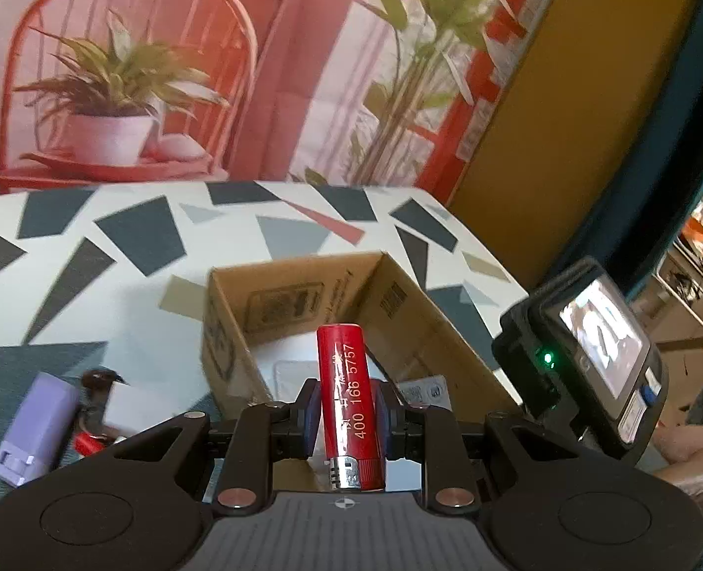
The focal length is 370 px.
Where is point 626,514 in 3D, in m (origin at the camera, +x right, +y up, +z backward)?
(0.051, -0.041, -0.044)

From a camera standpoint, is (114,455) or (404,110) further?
(404,110)

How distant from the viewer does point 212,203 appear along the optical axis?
1.459ft

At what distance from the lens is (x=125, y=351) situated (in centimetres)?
24.5

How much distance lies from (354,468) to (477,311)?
1.261 ft

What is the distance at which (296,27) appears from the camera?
0.44 metres

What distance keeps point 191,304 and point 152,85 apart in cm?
34.4

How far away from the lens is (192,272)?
338 mm

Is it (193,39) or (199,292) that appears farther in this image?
(193,39)

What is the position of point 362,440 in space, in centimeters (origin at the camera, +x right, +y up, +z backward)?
(0.4, -5.2, -11.8)

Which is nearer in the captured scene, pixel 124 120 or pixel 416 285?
pixel 416 285

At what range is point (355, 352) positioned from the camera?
13.9cm

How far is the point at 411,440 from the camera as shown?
93 mm

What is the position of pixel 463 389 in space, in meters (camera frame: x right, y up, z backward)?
(0.076, -0.070, -0.236)

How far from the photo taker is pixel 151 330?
0.27 meters

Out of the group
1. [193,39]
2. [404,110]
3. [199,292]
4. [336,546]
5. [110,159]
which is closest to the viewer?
[336,546]

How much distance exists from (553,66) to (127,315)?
818 mm

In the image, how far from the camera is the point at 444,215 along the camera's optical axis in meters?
0.67

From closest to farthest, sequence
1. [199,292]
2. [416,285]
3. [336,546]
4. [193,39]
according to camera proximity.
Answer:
[336,546] < [416,285] < [199,292] < [193,39]

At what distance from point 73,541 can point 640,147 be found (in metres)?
0.82

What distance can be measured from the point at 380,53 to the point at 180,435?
0.61 meters

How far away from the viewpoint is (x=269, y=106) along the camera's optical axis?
1.709 ft

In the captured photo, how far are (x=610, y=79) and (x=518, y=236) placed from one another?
1.339 ft
